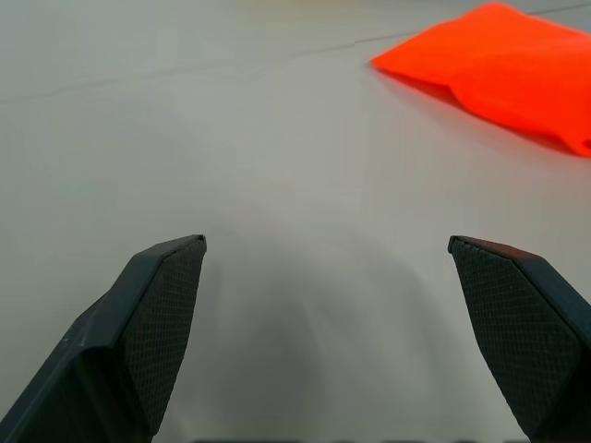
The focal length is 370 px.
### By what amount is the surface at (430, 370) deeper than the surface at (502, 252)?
3.4 centimetres

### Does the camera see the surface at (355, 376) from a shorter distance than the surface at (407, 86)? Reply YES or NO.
YES

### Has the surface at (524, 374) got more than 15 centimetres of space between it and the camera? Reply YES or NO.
NO

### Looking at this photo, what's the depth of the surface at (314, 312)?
13.1 centimetres

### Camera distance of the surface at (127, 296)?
6.5 centimetres

